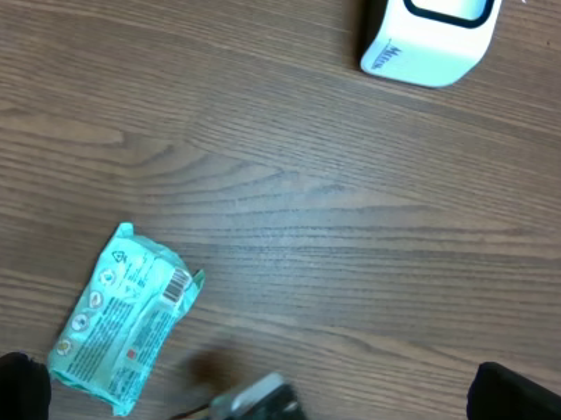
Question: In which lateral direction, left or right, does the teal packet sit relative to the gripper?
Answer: left

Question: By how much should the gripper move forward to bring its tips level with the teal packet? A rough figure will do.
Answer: approximately 207 mm

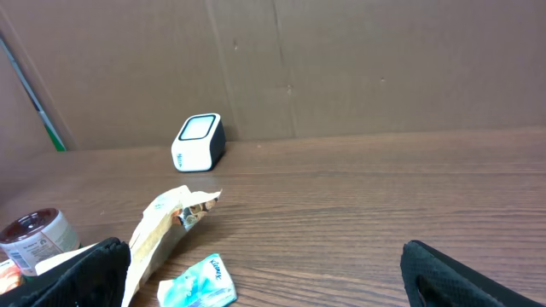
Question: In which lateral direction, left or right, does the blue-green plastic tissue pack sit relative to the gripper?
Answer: left

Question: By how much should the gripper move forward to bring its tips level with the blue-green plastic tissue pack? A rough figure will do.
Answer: approximately 128 mm

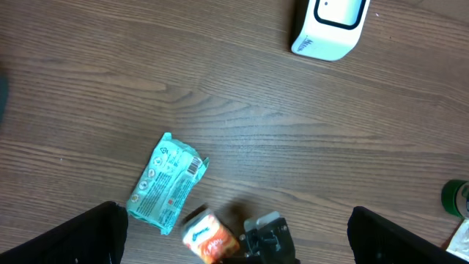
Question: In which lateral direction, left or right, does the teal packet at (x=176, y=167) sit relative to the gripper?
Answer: left

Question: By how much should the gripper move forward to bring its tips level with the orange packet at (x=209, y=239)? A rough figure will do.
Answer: approximately 158 mm

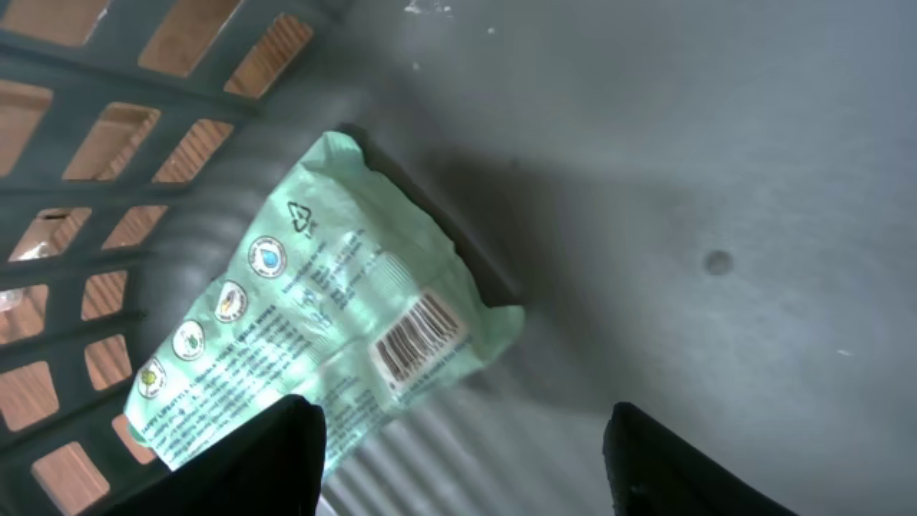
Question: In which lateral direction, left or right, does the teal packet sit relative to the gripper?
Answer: left

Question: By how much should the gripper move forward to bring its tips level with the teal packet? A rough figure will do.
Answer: approximately 45 mm

